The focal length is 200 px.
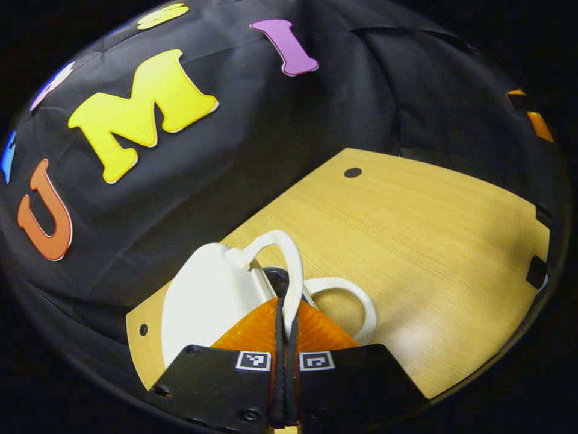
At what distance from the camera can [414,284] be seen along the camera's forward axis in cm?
25.5

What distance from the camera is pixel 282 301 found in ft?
0.39

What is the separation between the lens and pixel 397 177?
0.47 m

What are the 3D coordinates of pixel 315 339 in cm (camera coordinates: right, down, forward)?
(1.3, 7.1, 7.9)

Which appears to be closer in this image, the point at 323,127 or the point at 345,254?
the point at 345,254

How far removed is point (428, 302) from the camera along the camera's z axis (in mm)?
217

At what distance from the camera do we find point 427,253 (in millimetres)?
285

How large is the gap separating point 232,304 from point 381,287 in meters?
0.26

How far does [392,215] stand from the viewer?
0.38 m

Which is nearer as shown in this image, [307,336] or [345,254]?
[307,336]

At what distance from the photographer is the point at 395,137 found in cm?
66.4

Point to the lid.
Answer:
[206, 296]

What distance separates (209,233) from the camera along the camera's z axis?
485 mm

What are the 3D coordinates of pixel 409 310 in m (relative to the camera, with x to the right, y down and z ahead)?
(0.192, 0.167, 0.224)

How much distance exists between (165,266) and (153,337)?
25.3 cm

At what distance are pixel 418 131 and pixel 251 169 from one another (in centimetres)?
68.5

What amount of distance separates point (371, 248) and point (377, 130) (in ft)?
1.79

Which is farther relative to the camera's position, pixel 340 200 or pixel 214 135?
pixel 340 200
